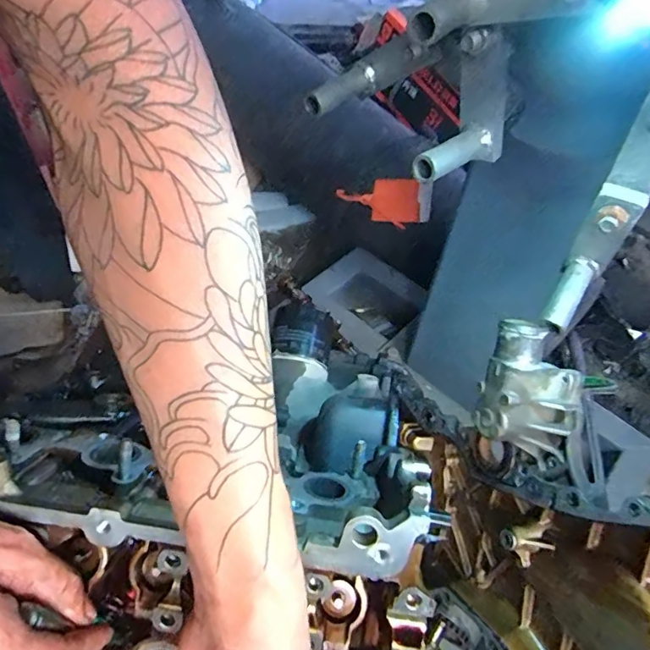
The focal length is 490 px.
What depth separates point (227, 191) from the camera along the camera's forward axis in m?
0.186

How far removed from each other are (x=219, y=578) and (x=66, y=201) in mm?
166

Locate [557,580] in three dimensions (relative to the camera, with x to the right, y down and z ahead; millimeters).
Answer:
(190, 209, 404)

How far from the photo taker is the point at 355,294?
97.3 cm

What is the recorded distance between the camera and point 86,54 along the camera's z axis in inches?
6.40

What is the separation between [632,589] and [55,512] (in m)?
0.379

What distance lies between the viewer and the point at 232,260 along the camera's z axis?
0.191 m

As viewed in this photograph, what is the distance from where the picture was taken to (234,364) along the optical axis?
0.645 feet

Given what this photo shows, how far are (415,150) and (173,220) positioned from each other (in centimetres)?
88.1

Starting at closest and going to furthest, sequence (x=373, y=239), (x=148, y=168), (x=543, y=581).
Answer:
1. (x=148, y=168)
2. (x=543, y=581)
3. (x=373, y=239)

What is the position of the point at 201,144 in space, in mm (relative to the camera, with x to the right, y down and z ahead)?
(-45, -66, 179)

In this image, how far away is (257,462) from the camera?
0.661 ft

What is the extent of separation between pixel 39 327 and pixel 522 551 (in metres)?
0.961

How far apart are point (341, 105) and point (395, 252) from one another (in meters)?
0.328

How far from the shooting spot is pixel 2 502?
0.259 metres

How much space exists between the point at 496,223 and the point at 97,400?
0.435 m

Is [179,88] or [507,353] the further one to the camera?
[507,353]

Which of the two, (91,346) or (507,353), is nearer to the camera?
(507,353)

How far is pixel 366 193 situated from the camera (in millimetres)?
935

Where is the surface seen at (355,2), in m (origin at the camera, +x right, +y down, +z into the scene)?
(0.136, -1.466, 2.244)

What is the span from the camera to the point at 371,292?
96.4 cm

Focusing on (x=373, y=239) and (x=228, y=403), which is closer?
(x=228, y=403)

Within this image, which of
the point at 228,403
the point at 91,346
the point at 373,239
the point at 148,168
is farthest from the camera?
the point at 373,239
